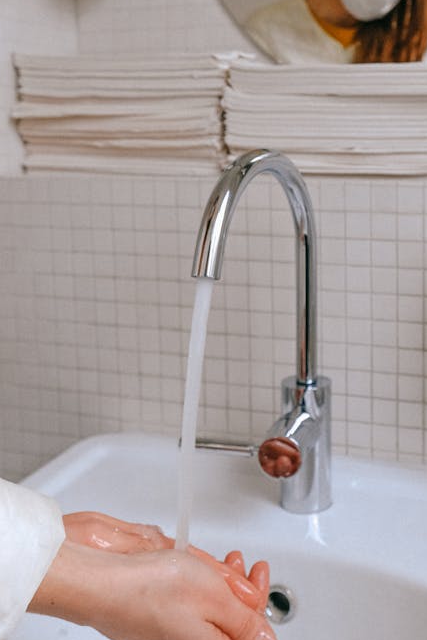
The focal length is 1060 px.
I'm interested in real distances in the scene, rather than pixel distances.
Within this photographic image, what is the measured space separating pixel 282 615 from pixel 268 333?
0.33 m

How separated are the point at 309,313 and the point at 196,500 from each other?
10.0 inches

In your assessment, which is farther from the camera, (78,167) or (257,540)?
(78,167)

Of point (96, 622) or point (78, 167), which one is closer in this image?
point (96, 622)

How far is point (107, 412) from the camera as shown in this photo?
1.33 meters

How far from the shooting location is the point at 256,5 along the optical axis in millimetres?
1271

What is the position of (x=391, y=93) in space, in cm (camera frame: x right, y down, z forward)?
(19, -24, 113)

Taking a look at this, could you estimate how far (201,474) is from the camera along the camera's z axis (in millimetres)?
1221

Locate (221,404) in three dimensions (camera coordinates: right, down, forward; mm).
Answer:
(9, 100, 1260)

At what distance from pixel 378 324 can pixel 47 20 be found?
1.92 ft

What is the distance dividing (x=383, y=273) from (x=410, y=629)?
0.38 metres

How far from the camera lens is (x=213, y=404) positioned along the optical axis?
1265 mm

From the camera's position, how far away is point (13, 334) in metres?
1.36

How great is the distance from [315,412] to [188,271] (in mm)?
267

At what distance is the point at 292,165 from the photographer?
984 millimetres

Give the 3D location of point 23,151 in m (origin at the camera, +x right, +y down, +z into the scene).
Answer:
(-0.24, -0.22, 1.36)

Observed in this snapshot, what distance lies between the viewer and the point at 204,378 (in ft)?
4.15

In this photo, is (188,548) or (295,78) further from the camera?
(295,78)

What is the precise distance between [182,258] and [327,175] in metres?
0.20

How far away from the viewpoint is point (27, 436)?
1.37 meters

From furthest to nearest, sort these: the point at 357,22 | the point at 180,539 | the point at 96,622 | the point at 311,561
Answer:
the point at 357,22
the point at 311,561
the point at 180,539
the point at 96,622

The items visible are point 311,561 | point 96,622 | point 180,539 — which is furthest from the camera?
point 311,561

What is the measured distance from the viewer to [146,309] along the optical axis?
4.20 feet
